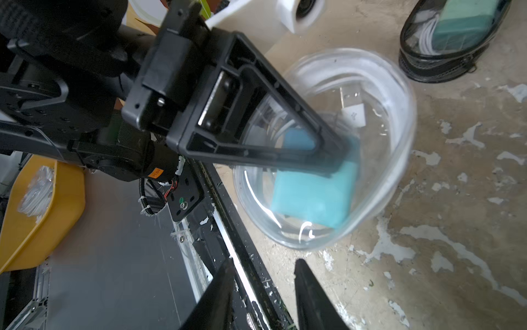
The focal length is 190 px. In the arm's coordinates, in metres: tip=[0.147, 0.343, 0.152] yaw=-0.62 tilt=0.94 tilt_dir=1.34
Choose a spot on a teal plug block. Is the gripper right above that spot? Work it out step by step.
Teal plug block: pixel (311, 197)
Going straight down, the gripper lands at: (320, 256)
Error right in the image ≈ 0.028 m (as if seen from straight overhead; perspective puts the point's pixel left of the landing spot)
Error up in the image ≈ 0.033 m
Image right, in the arm's axes = (cos(yaw), sin(yaw)) = (cos(-0.62), sin(-0.62)) = (0.814, -0.581)
Image up, in the arm's axes = (-sin(yaw), cos(yaw)) = (0.581, 0.814)
Move = error right × image right + error up × image up = 0.028 × (0.814, -0.581) + 0.033 × (0.581, 0.814) = (0.042, 0.011) m
New position = tip + move = (0.147, 0.343) + (0.042, 0.011) = (0.189, 0.354) m
Distance to move = √(0.042² + 0.011²) = 0.043 m
Lined up (within 0.02 m)? 0.043 ≥ 0.02, so no
